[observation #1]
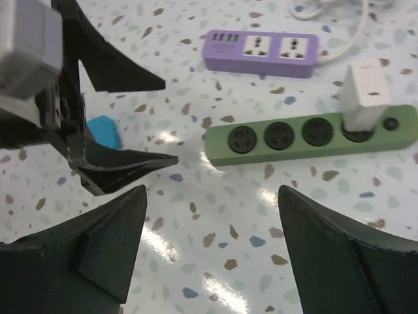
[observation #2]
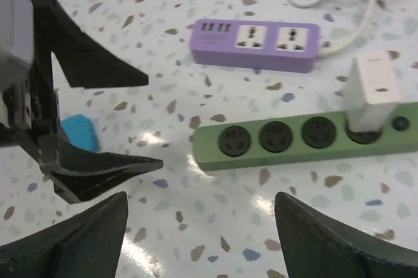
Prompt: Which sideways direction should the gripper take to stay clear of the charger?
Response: left

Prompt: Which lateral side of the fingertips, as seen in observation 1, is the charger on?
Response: right

